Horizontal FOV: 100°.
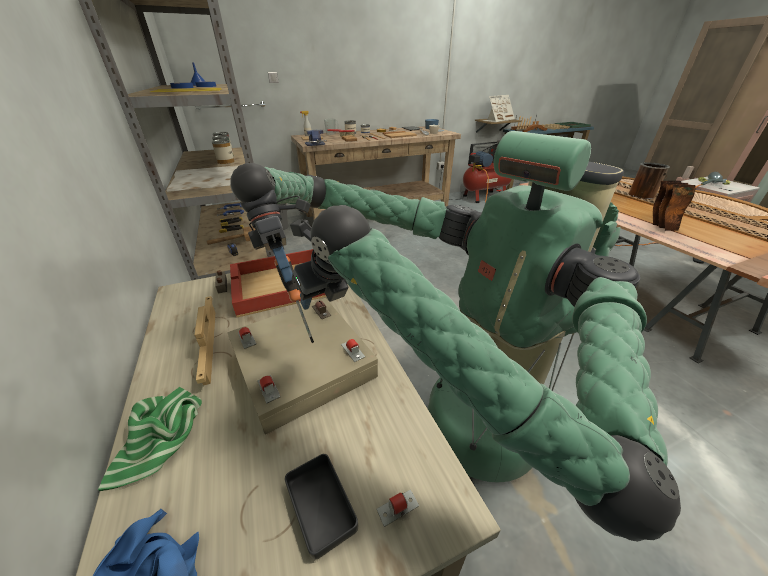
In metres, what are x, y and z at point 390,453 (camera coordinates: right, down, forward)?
(0.014, 0.353, 0.688)

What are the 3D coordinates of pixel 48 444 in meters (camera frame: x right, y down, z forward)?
(-0.562, 0.262, 0.540)

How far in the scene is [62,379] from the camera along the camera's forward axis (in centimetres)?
60.8

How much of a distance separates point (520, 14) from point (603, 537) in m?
4.809

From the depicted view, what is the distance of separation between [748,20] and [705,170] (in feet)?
4.390

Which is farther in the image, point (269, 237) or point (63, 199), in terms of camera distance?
point (63, 199)

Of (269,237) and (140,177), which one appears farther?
(140,177)

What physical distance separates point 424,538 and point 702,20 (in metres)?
7.035

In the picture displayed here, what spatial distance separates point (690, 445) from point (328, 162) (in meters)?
3.215

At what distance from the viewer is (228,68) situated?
4.468 ft

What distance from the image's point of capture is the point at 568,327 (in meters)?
1.052

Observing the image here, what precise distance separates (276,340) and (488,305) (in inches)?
25.60

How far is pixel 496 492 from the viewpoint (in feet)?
4.397

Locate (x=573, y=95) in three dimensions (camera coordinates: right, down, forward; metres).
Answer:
(2.659, -2.701, 4.522)

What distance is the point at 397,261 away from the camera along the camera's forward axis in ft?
1.410

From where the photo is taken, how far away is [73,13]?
105.3 cm

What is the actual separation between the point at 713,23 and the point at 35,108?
5326 mm

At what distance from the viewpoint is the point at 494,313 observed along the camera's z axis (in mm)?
1023

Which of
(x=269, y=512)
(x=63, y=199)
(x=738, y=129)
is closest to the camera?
(x=269, y=512)

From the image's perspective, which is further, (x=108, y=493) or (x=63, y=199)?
(x=63, y=199)

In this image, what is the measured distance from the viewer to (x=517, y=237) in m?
0.909

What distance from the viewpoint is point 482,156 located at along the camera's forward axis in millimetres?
3996

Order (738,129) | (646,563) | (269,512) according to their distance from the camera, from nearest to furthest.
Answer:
(269,512) < (646,563) < (738,129)
